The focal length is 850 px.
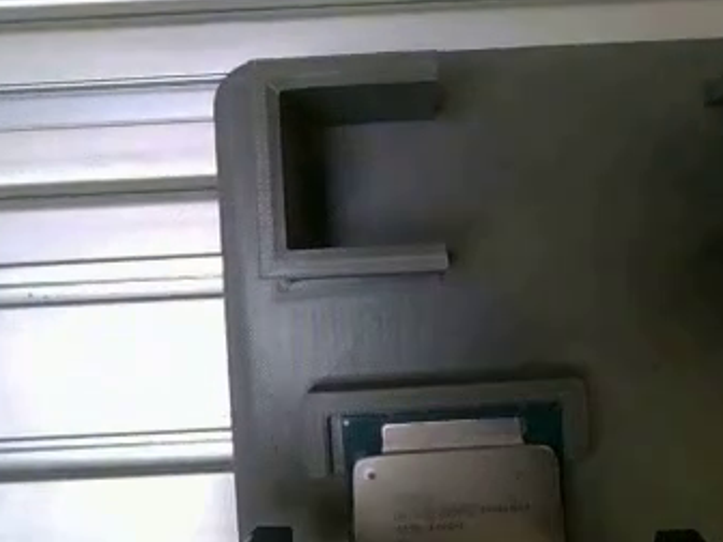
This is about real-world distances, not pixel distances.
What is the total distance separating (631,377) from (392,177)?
0.07 metres

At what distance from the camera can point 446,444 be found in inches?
6.59

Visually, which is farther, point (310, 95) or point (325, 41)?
point (325, 41)

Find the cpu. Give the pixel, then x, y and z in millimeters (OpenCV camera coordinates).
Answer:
(455, 534), at (19, 52, 165)

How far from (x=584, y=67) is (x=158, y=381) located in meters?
0.12

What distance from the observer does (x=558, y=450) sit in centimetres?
16.7

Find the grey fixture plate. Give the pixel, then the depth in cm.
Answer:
[650, 319], 17.8 cm

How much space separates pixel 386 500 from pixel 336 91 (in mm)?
79

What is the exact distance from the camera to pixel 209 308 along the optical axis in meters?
0.19

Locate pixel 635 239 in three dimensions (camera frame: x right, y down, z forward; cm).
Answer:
(5.9, -0.7, 17.8)

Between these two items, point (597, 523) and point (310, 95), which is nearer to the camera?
point (310, 95)

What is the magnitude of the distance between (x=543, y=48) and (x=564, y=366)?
0.225 ft

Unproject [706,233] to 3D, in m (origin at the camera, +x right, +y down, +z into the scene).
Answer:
(0.074, -0.008, 0.178)

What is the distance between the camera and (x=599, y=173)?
17.9 cm

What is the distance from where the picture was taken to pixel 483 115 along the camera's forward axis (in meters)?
0.18

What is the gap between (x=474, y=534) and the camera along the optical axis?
16.5cm

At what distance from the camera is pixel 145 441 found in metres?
0.19

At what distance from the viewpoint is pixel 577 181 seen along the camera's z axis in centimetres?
17.9
